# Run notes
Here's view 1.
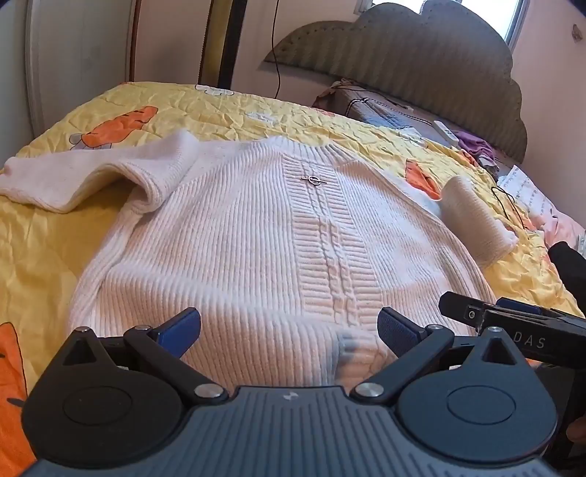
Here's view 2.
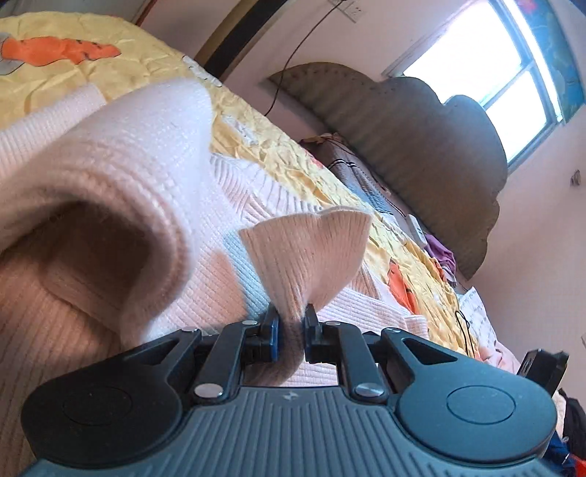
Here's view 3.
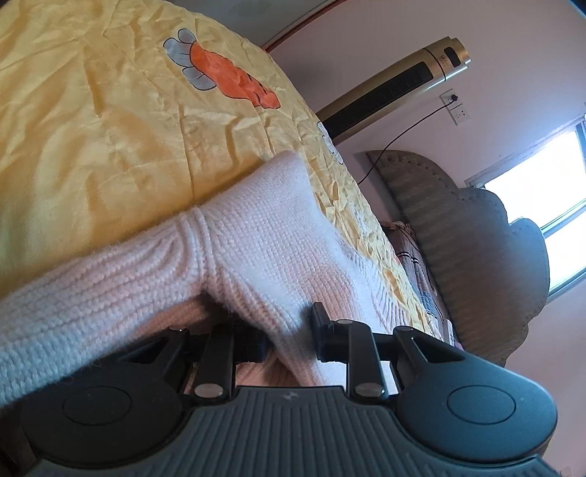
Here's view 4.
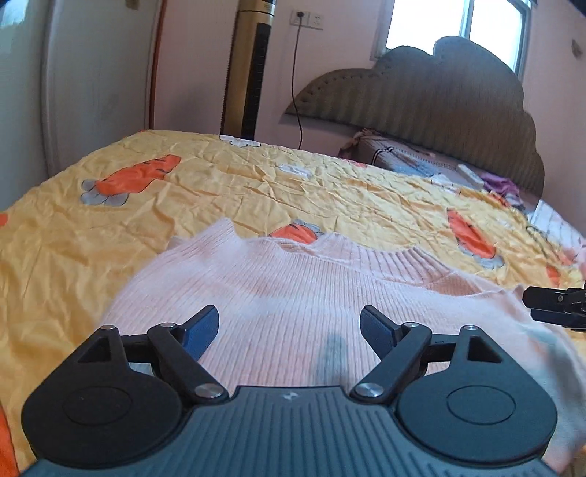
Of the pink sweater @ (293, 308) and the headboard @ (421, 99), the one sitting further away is the headboard.
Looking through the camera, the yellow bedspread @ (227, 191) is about 38.7 centimetres away.
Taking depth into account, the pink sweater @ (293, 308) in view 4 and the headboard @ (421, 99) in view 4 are 148.3 centimetres apart.
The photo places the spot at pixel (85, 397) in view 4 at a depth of 4.6 centimetres.
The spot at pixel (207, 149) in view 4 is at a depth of 54.0 centimetres.
